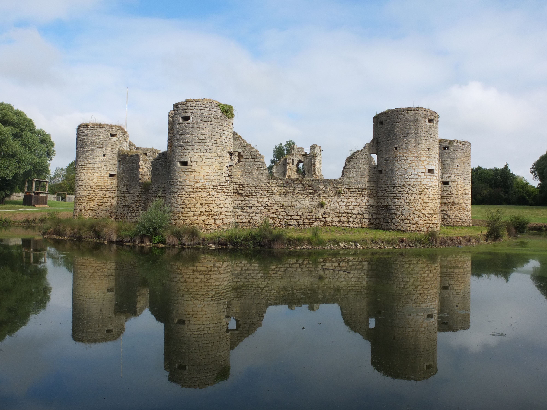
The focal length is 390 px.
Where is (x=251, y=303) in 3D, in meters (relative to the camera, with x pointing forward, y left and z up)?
(8.13, 0.46, -2.07)

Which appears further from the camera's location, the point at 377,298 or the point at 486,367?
the point at 377,298

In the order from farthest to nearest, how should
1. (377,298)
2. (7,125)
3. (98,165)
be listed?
(7,125) > (98,165) > (377,298)

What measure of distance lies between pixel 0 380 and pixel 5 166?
36.6 metres

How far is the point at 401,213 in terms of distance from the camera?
1883 centimetres

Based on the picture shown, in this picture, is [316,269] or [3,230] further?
[3,230]

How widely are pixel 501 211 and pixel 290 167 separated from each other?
49.9 ft

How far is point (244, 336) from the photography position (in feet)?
21.1

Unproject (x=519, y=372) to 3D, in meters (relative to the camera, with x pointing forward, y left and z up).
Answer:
(5.21, -3.31, -2.26)

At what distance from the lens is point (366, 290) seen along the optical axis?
30.0ft

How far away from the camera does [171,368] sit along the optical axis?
17.1ft

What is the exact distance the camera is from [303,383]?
4.84 m

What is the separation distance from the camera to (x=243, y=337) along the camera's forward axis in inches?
253

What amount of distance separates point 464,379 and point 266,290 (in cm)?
487

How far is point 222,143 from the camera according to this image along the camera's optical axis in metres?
18.0

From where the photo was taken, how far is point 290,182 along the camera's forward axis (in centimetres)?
1975

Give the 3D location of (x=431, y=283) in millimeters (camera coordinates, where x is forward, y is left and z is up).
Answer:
(10086, -4114, -2047)

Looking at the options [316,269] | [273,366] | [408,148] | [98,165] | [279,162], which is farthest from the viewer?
[279,162]

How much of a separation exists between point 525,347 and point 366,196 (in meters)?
14.1

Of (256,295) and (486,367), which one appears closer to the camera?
(486,367)

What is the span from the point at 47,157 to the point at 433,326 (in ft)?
160

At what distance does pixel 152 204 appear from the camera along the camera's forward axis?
701 inches

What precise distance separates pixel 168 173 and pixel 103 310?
36.8 feet
